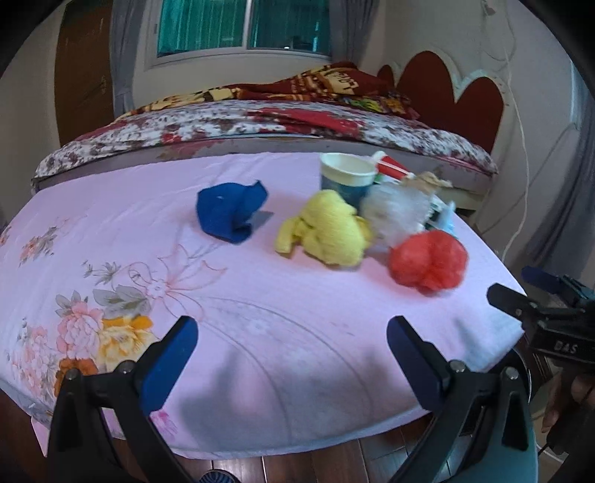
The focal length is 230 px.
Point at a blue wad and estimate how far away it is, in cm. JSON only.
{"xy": [231, 210], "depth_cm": 23.9}
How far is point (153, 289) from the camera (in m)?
0.196
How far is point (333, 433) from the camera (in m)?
0.121
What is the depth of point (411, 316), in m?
0.193
